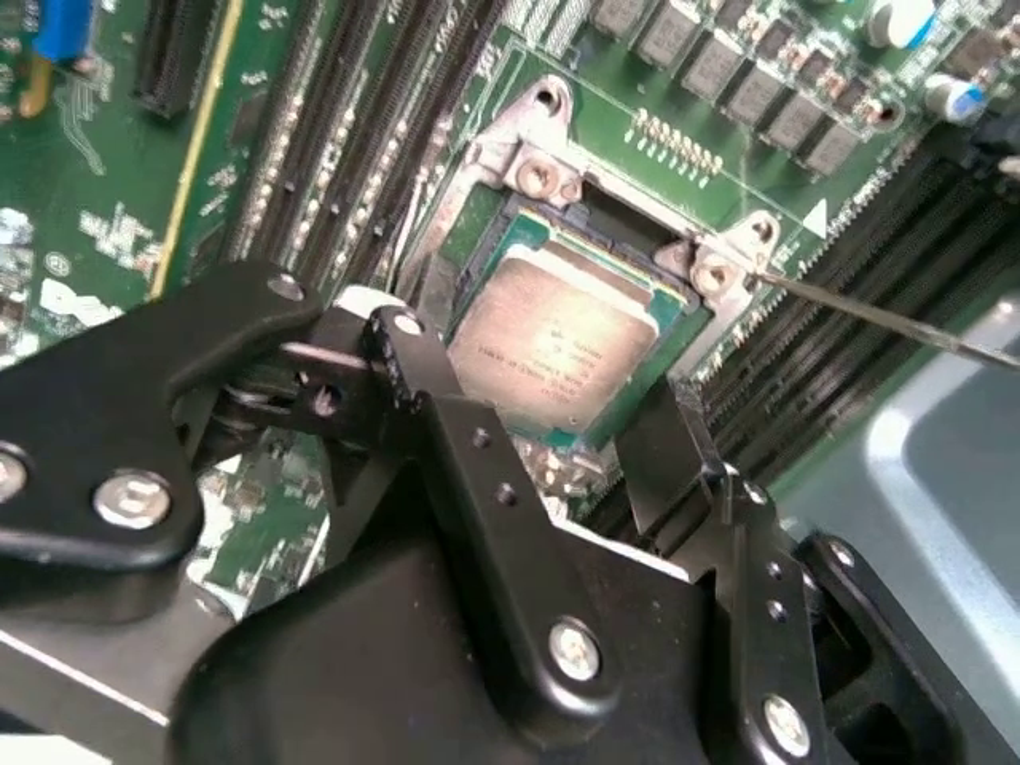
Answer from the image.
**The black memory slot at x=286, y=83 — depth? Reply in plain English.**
From the viewpoint of this photo, the black memory slot at x=286, y=83 is 123 mm away.

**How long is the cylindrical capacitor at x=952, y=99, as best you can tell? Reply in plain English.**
From one end to the other, the cylindrical capacitor at x=952, y=99 is roughly 11 mm.

